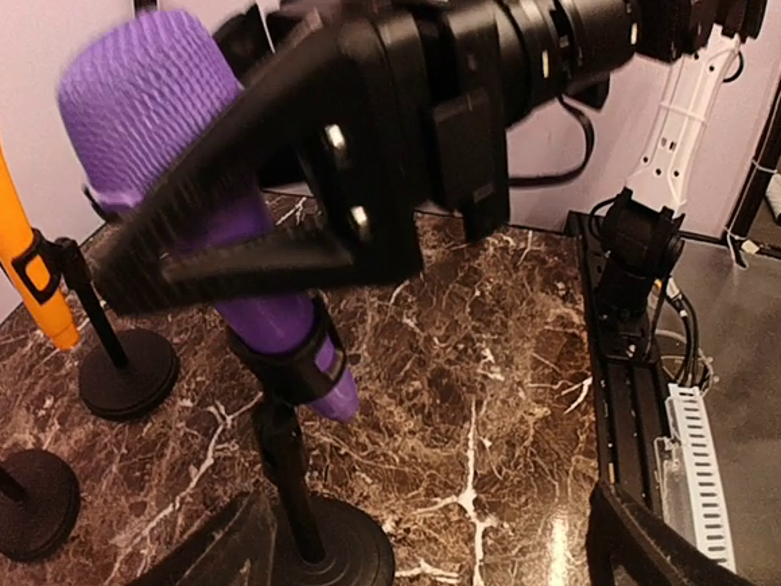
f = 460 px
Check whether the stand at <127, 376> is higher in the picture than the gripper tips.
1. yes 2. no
1. yes
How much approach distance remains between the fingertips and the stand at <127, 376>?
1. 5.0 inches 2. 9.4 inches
2. 9.4 inches
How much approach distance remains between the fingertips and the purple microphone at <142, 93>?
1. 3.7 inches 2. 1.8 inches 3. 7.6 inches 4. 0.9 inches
4. 0.9 inches
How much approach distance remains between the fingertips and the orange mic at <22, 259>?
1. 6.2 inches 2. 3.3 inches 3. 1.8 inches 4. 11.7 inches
1. 6.2 inches
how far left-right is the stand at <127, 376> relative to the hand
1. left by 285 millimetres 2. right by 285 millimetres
1. left by 285 millimetres
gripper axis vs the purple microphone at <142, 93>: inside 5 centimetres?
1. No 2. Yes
1. No
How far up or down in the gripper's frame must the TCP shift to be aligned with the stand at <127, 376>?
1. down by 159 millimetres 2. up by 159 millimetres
1. down by 159 millimetres
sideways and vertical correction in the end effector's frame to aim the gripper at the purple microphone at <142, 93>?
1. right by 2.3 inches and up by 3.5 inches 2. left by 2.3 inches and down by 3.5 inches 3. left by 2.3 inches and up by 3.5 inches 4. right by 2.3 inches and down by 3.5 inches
3. left by 2.3 inches and up by 3.5 inches
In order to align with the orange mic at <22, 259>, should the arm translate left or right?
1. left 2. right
1. left
